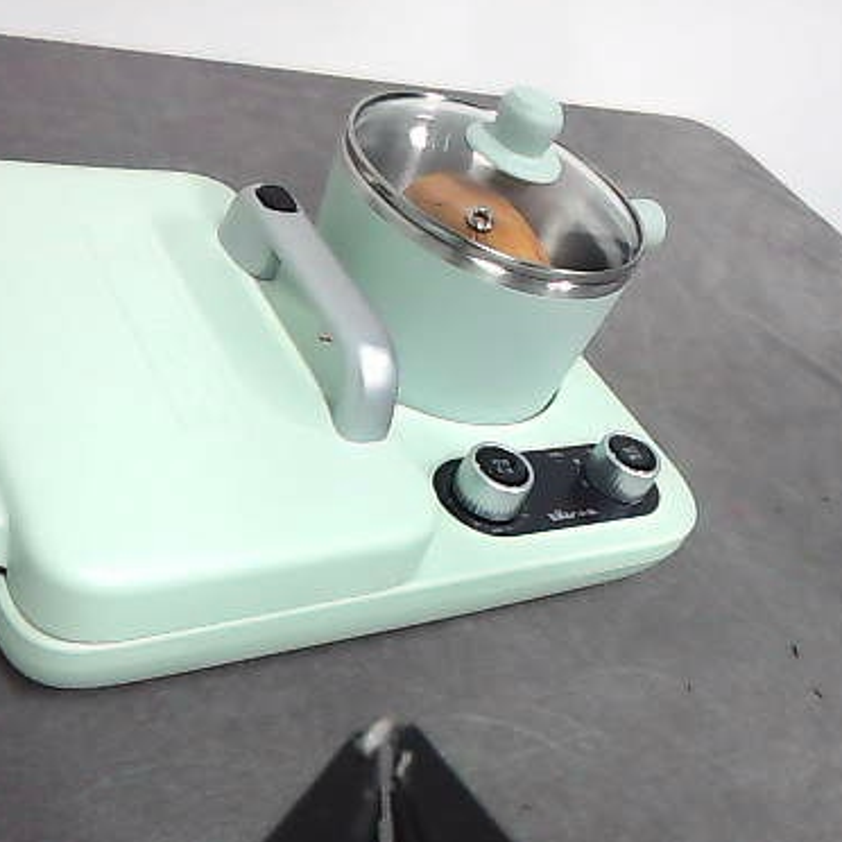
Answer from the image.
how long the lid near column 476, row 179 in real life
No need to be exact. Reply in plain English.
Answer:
Roughly 6 inches at its longest.
